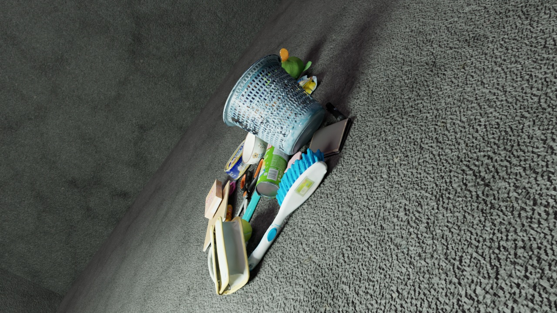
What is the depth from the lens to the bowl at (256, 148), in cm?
128.2
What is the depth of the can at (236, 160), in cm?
137.2
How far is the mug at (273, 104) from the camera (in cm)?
131.4
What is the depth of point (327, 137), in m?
0.958
